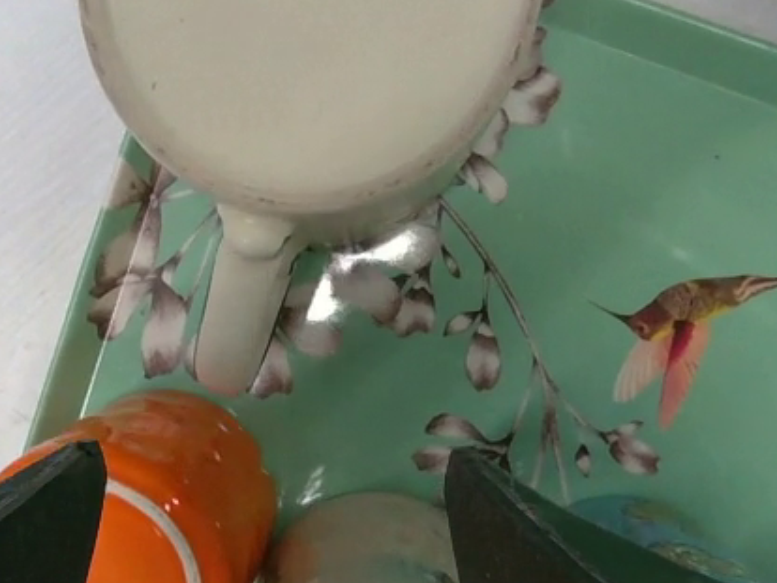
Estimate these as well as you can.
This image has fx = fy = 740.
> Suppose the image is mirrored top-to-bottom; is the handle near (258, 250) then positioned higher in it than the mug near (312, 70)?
Yes.
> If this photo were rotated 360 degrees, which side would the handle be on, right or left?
Left.
